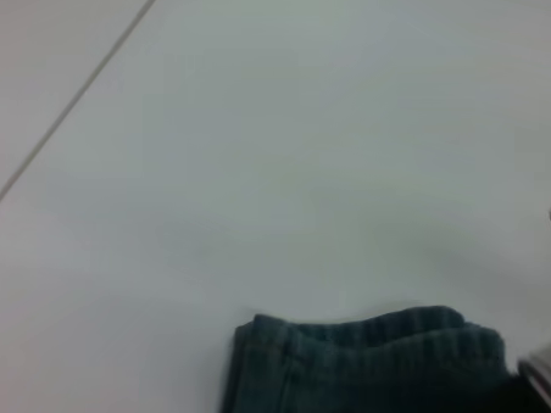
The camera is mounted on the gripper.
Checking: how far is pixel (254,213) from my camera right now? In millimeters, please. -> 527 mm
I want to know how far pixel (478,363) is from the camera. In millimeters, please. -> 415 mm
Along the viewing direction, how far away is pixel (239,144)? In millimeters, please. -> 569 mm
Determine the distance from pixel (239,144) to pixel (479,180). In millimeters, please. -> 179 mm
Let me know whether pixel (37,180) is farther from the camera than 860 mm. -> No
Can you tell how far pixel (365,312) is from the camera? In millimeters, please. -> 479 mm
